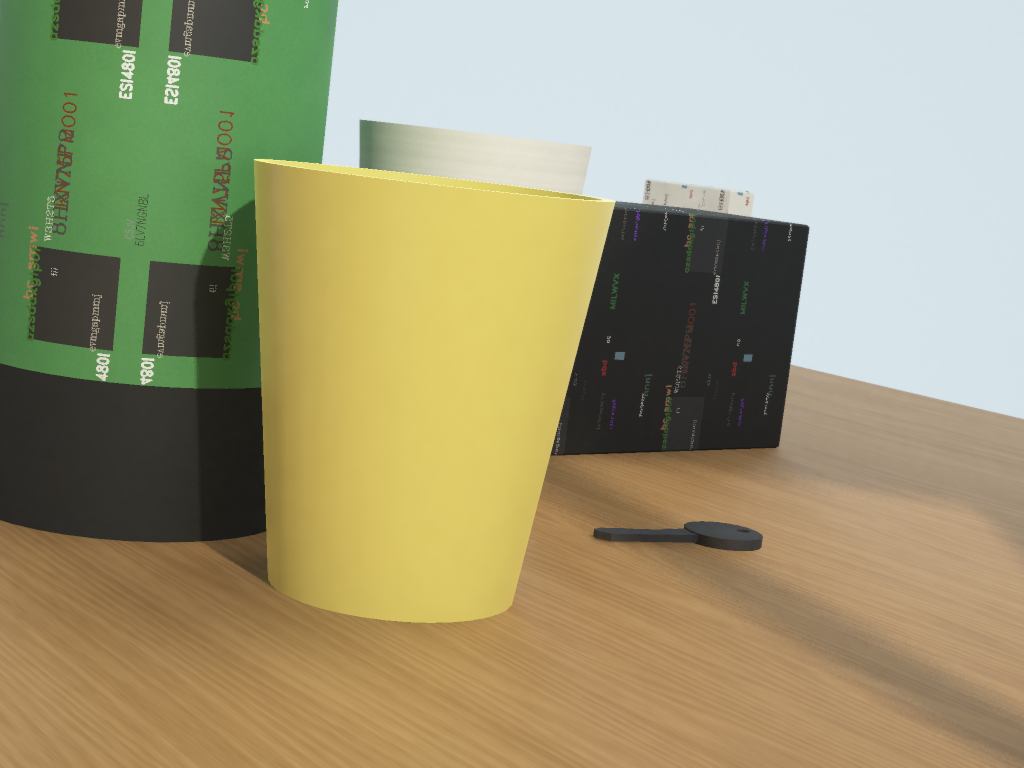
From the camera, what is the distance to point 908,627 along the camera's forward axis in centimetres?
43.9

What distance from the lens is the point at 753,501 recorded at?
1.920 ft

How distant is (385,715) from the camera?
327mm

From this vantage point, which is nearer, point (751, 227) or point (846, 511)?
point (846, 511)

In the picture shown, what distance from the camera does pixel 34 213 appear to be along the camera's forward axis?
427 millimetres

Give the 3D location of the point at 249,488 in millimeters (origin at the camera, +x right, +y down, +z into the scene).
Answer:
(-69, 27, 451)

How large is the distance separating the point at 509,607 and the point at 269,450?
69 mm

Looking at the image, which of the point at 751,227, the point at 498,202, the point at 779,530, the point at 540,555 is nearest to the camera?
the point at 498,202

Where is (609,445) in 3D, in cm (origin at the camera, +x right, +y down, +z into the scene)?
(3.7, 2.3, 64.4)

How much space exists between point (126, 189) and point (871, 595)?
8.86 inches

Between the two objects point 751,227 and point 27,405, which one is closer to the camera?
point 27,405

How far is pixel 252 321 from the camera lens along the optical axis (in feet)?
1.45

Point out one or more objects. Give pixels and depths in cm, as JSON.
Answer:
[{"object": "key", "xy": [691, 534], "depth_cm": 50.7}]

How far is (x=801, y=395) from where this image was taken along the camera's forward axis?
0.89 m

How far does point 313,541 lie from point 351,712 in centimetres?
7.2

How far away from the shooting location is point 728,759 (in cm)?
32.5

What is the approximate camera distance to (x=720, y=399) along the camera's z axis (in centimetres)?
67.9

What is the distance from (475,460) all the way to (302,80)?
119 mm
